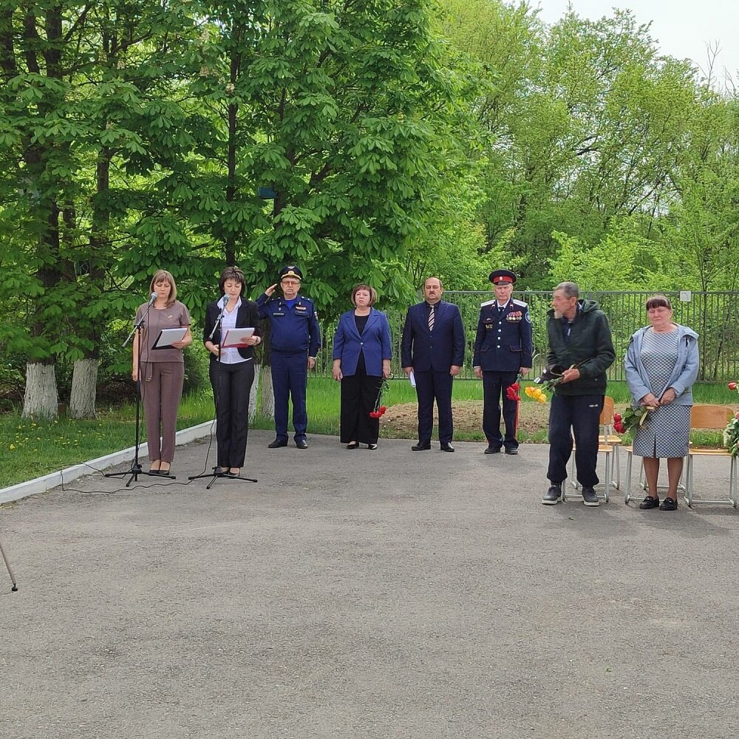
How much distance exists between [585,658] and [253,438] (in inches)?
375

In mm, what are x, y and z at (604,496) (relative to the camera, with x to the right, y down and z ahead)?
(2207, 1199, 9734)

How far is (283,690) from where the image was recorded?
14.7 feet

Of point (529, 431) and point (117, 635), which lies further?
point (529, 431)

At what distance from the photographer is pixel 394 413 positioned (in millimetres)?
16906

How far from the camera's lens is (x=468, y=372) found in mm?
23547

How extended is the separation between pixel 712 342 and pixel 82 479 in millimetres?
15271

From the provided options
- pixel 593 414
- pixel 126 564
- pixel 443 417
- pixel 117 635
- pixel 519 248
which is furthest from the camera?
pixel 519 248

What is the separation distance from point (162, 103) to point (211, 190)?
1.30 m

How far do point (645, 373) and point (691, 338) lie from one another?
19.6 inches

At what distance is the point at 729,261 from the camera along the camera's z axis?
71.2 feet

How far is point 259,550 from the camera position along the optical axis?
7.22 meters

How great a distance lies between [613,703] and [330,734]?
4.03 ft

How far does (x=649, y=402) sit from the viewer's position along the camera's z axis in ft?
29.8

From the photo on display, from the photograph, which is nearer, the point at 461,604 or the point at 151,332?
the point at 461,604

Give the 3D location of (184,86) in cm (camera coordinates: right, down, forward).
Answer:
(-268, -409, 1498)

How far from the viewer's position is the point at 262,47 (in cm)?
1384

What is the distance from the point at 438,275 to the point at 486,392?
19630mm

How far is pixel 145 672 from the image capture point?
4715 millimetres

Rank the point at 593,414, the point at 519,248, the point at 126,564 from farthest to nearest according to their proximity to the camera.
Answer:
1. the point at 519,248
2. the point at 593,414
3. the point at 126,564

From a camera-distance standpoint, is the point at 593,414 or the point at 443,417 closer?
the point at 593,414

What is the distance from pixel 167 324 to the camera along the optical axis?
35.3ft

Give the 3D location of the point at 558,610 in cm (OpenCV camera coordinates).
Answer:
(105, 134, 576)
